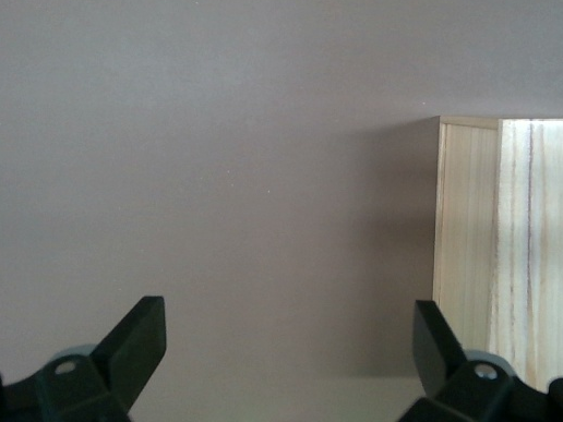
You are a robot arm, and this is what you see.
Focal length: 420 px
Question: How far must I translate sideways so my jaws align with the wooden box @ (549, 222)?
(A) right by 9.5 in (B) left by 9.5 in
Answer: (A)

Question: How far forward of the tool tip is the wooden box, along the tool axis?
(A) 9.9 in (B) 4.6 in (C) 2.1 in (D) 21.5 in
Answer: (A)

